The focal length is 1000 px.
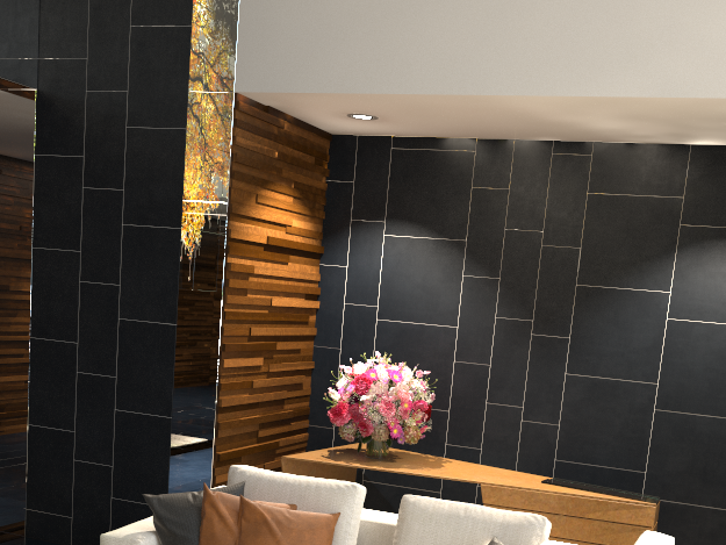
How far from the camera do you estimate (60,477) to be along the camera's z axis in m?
6.31

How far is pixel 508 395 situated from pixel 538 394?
0.20 metres

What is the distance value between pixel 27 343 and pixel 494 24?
11.2ft

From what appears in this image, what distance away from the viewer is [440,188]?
6.82m

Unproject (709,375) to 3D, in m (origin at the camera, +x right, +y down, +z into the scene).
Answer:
(2.12, 0.63, 6.11)

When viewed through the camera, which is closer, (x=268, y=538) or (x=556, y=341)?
(x=268, y=538)

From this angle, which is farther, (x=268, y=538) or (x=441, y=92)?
(x=441, y=92)

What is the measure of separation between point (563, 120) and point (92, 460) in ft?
11.4

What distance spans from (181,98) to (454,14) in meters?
1.65

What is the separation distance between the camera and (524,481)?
5819 millimetres

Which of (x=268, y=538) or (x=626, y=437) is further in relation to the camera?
(x=626, y=437)

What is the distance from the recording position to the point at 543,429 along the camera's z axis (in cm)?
646

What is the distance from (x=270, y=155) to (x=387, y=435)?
183 cm

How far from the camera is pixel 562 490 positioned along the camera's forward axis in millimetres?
5611

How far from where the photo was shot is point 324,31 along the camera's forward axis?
5.76 metres

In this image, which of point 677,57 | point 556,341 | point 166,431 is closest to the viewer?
point 677,57

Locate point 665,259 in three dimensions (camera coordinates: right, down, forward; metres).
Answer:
(1.85, -0.07, 6.26)

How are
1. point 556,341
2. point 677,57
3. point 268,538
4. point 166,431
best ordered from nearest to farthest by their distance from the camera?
point 268,538
point 677,57
point 166,431
point 556,341

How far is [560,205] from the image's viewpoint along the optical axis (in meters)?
6.52

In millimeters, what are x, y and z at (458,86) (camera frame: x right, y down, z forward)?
(491, -928, 5459)

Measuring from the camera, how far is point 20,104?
256 inches

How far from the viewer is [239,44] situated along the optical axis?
5950 mm

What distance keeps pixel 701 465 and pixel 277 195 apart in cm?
312
